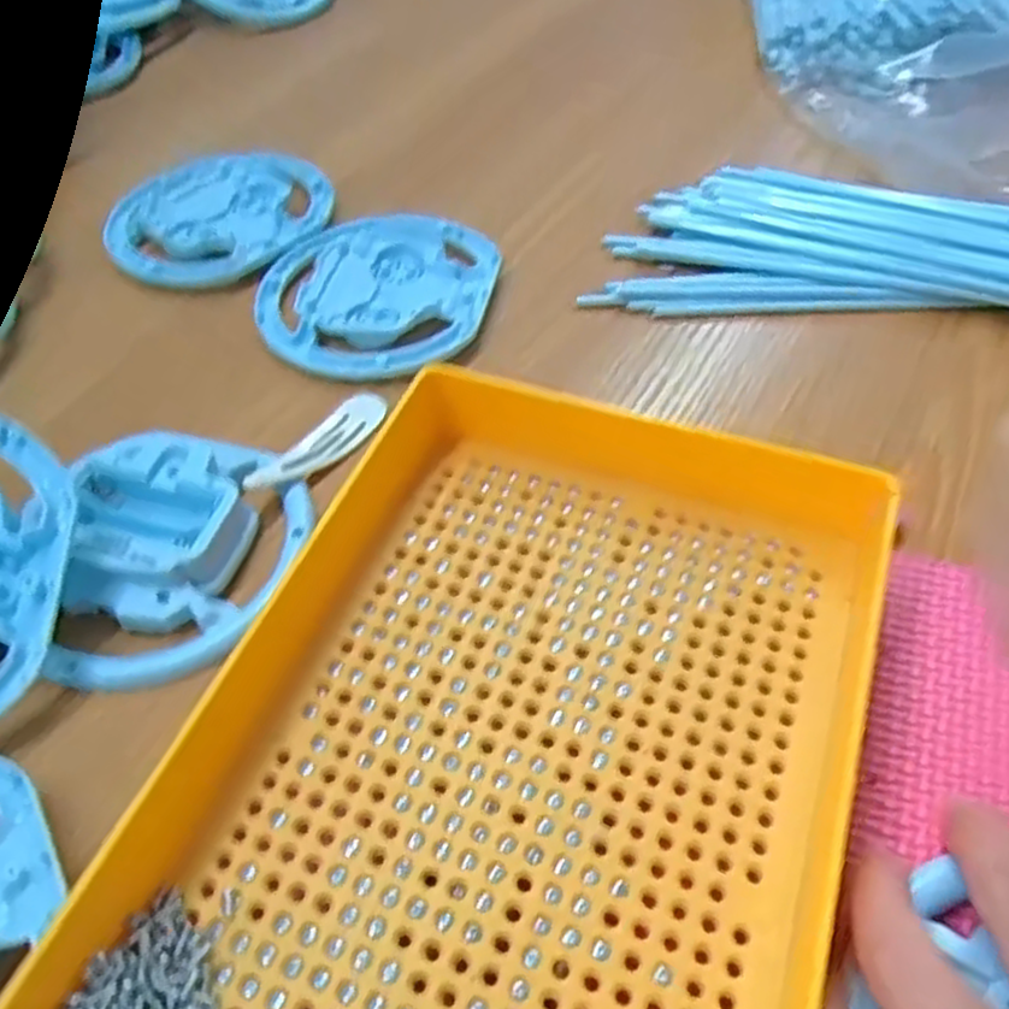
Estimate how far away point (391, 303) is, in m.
0.37
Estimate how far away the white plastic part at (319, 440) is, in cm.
31.8
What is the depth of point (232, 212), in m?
0.41
